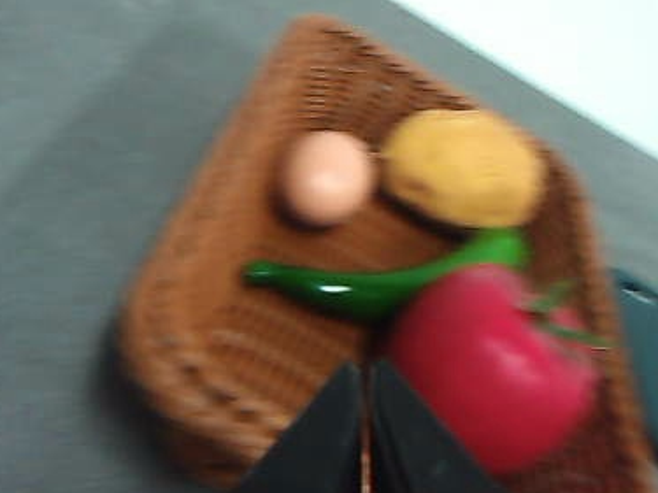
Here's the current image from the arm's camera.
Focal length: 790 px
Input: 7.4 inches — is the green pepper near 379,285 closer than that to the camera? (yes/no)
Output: no
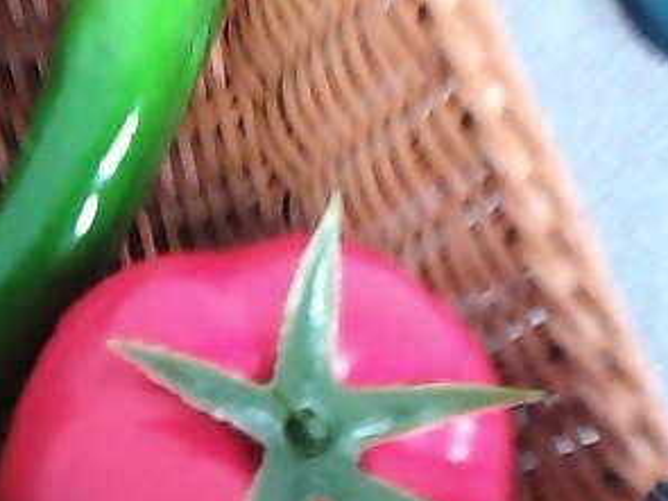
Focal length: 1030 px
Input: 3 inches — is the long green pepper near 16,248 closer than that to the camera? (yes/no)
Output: no
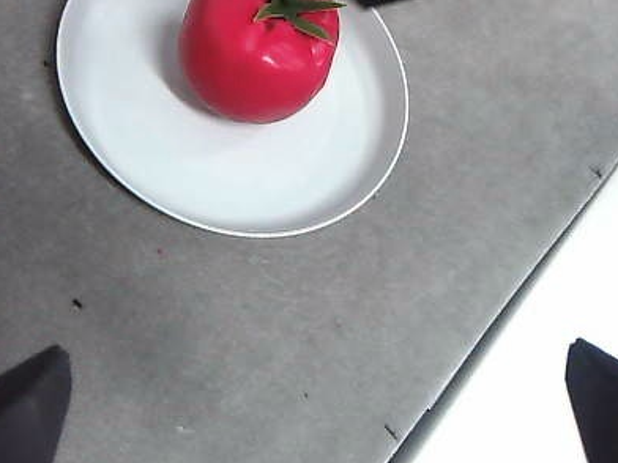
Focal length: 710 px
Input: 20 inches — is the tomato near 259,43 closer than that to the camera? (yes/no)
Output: yes
